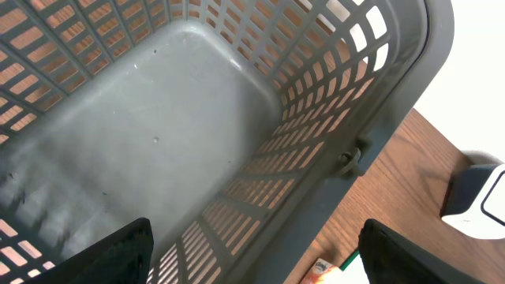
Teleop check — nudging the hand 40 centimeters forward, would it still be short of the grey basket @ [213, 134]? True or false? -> False
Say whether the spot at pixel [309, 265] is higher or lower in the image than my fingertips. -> In the image, the spot at pixel [309, 265] appears lower than the fingertips.
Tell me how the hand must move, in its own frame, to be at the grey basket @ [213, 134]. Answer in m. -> It's 0.06 meters left, 0.09 meters down and 0.28 meters forward in the gripper's frame.
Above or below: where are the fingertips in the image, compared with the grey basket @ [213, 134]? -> In the image, the fingertips are below the grey basket @ [213, 134].
